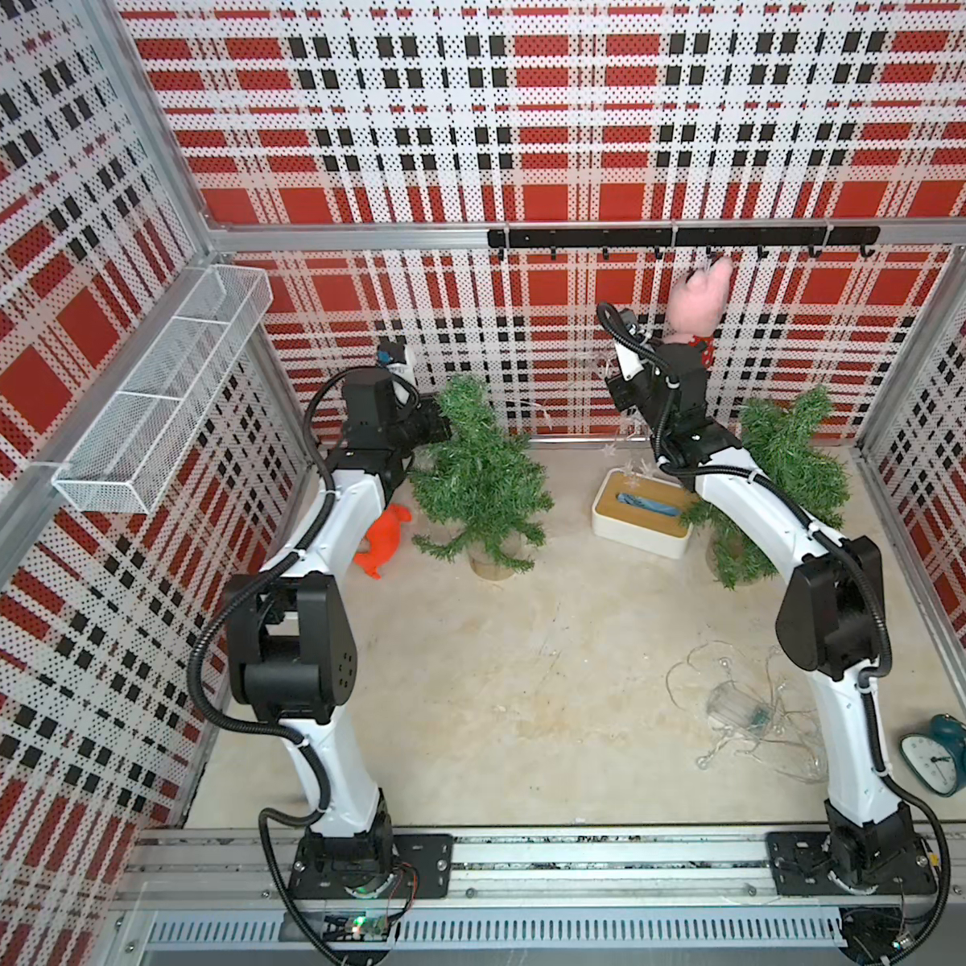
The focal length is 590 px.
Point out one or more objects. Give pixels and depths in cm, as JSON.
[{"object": "teal alarm clock", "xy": [945, 757], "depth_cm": 77.0}]
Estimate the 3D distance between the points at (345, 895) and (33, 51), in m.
1.024
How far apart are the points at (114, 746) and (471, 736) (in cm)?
44.5
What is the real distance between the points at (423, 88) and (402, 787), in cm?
94.9
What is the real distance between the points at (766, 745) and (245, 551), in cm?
91.7
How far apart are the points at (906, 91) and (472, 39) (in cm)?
57.3
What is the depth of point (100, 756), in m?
0.712
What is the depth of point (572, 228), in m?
0.932
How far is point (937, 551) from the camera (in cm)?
105.6
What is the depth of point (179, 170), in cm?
82.9
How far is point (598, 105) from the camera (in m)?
0.795
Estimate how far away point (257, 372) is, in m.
1.086
